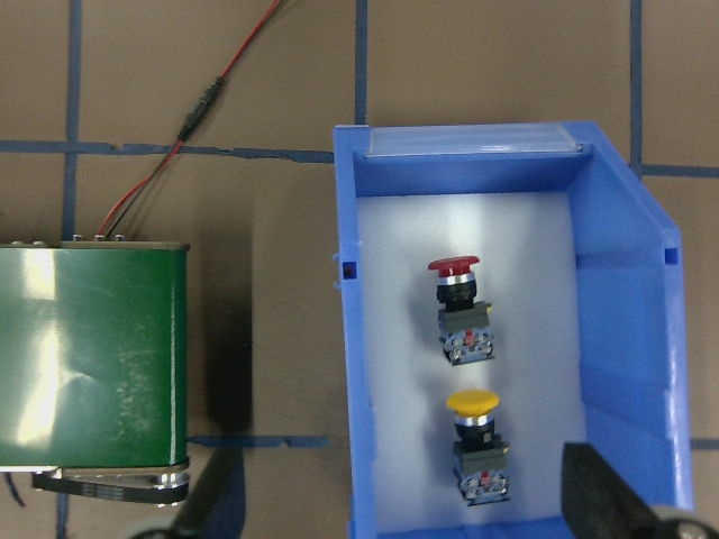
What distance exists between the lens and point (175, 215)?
0.43m

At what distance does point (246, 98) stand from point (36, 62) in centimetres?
17.5

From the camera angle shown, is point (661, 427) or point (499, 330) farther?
point (499, 330)

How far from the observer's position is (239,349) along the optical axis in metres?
0.43

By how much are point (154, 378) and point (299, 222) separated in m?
0.17

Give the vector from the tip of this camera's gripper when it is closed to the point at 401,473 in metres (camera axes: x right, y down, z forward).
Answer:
(0.019, 0.101, 0.246)

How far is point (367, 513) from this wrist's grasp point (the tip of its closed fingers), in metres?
0.16

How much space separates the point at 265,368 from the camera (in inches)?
17.10

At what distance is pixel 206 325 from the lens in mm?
432

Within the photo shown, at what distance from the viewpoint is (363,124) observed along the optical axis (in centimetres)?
44.0

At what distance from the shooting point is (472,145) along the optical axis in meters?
0.37

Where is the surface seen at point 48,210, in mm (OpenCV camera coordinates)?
(-257, -49, 428)

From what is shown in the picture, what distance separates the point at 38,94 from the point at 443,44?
1.113 ft

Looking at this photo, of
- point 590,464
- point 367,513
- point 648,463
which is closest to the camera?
point 590,464

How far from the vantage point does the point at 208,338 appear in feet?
1.42

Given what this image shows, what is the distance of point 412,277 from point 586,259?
133mm

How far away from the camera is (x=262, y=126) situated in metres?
0.44

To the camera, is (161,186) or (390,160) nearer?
(390,160)

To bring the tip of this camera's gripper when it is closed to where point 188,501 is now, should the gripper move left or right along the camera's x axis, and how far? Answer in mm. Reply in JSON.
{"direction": "left", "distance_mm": 51}

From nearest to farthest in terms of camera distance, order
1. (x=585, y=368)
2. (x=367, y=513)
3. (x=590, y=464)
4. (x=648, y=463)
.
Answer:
1. (x=590, y=464)
2. (x=367, y=513)
3. (x=648, y=463)
4. (x=585, y=368)

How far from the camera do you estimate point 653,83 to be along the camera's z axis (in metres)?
0.45

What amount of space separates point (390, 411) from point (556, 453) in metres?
0.14

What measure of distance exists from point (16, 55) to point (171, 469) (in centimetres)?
35.7

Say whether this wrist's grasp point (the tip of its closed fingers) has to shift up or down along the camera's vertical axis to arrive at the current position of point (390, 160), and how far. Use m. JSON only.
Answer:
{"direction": "up", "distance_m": 0.135}

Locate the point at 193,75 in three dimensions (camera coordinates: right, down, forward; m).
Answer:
(-0.140, -0.161, 0.434)

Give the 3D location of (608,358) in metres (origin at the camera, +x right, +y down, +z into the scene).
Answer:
(0.177, 0.064, 0.374)
